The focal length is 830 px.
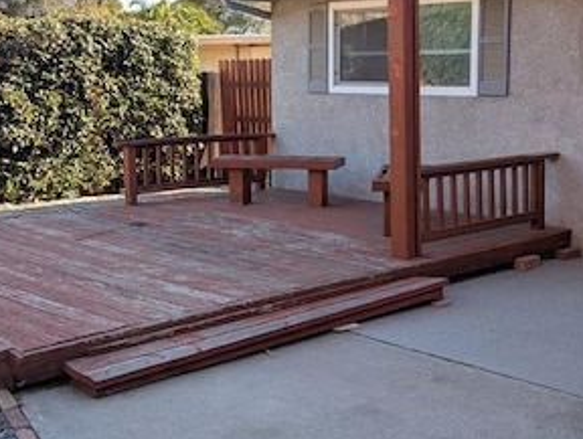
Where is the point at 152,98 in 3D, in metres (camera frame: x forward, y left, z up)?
(10.30, 1.72, 1.52)

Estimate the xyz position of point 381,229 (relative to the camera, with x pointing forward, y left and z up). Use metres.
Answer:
(6.83, -0.75, -0.08)

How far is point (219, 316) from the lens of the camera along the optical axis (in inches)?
182

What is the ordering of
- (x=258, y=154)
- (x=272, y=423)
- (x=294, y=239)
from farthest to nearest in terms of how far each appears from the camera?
(x=258, y=154) → (x=294, y=239) → (x=272, y=423)

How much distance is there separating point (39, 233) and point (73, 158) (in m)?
2.87

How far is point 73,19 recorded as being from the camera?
958 cm

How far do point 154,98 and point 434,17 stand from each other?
4142mm

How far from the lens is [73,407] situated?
3.82 metres

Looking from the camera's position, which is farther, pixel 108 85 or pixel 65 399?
pixel 108 85

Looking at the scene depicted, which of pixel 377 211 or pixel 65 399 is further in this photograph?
pixel 377 211

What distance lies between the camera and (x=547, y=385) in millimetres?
3940

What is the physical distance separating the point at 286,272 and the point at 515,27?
10.0 ft

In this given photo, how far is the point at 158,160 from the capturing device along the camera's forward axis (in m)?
8.80

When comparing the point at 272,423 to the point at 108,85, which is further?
the point at 108,85

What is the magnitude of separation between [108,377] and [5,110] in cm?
598

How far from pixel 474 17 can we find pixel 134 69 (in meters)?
4.62

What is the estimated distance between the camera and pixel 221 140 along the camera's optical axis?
9027 mm

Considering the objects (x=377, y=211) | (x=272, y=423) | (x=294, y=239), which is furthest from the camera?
(x=377, y=211)

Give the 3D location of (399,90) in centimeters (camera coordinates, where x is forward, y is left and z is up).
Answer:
(551, -73, 88)

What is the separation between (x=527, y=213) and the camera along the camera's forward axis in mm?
6718

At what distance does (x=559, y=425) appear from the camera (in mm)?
3482

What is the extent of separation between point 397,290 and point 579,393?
5.26 feet

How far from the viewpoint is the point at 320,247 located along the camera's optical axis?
6.19 meters
